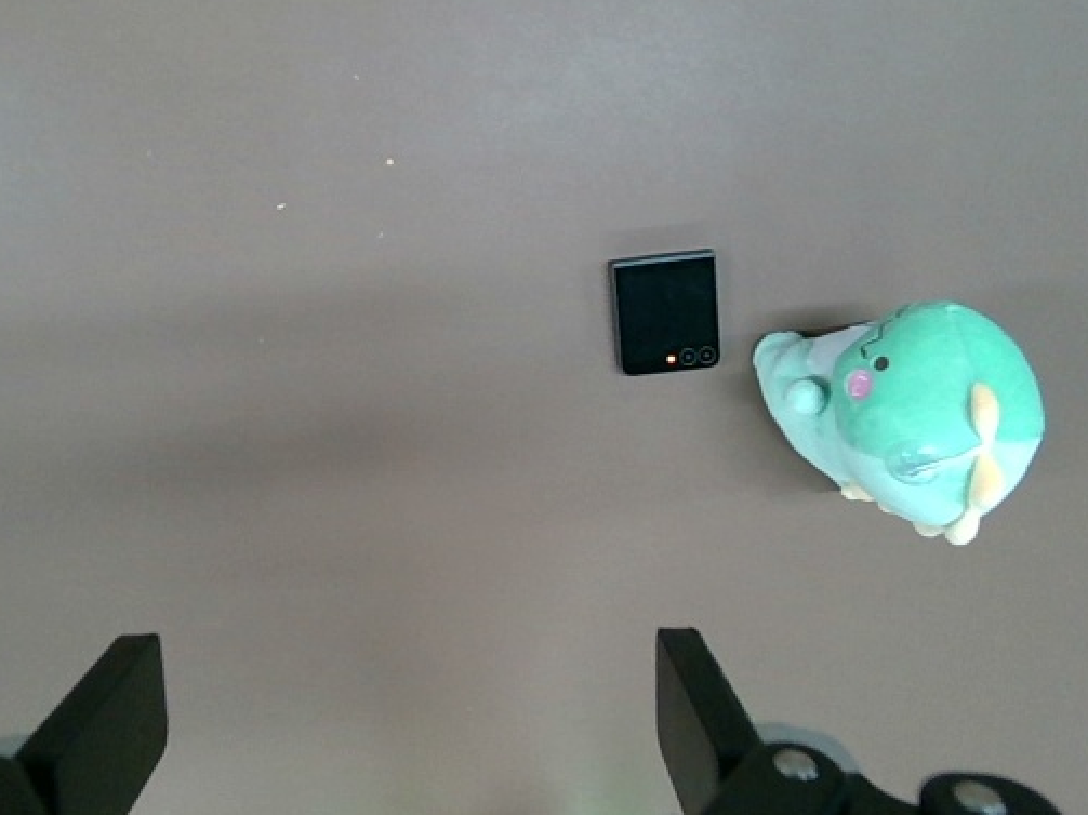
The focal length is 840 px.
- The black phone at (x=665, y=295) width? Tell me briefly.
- The estimated width of the black phone at (x=665, y=295) is 7.1cm.
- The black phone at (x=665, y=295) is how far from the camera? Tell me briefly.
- The distance from the camera to the black phone at (x=665, y=295) is 58.3cm.
